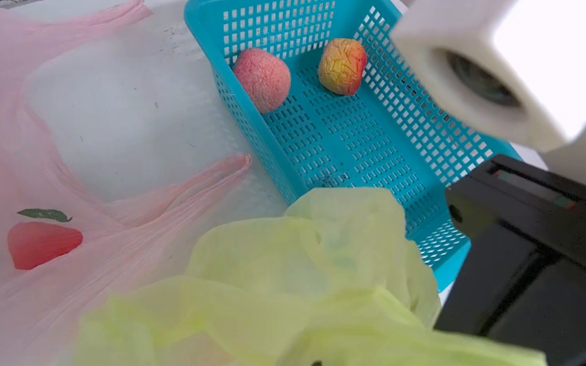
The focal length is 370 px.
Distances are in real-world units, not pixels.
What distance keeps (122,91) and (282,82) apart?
0.592 feet

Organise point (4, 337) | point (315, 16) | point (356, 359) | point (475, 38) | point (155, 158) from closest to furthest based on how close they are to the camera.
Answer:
1. point (475, 38)
2. point (356, 359)
3. point (4, 337)
4. point (155, 158)
5. point (315, 16)

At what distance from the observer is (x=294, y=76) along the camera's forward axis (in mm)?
510

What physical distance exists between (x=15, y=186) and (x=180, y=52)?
8.88 inches

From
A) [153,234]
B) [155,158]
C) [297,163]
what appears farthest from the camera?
[297,163]

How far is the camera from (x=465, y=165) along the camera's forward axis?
44.5cm

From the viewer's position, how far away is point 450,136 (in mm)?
452

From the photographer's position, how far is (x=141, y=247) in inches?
14.52

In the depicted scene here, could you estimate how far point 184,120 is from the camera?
0.441 m

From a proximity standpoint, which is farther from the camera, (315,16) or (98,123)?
(315,16)

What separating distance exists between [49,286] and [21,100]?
187 mm

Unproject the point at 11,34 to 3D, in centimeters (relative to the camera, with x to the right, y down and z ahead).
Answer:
(-30.2, -15.3, 43.6)

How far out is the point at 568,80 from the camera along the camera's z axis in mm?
55

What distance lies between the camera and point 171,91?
0.455 metres

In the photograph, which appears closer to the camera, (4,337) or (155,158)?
(4,337)

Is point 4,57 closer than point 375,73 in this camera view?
Yes

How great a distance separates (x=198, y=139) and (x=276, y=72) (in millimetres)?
114

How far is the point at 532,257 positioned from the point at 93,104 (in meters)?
0.441

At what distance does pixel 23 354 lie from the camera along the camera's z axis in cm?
31.4

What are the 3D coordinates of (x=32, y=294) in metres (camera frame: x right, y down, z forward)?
(-0.210, 0.085, 0.333)

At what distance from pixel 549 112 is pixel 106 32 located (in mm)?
520

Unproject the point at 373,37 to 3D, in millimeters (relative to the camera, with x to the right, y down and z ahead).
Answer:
(114, -191, 501)

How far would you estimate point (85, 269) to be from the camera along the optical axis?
35.0 cm
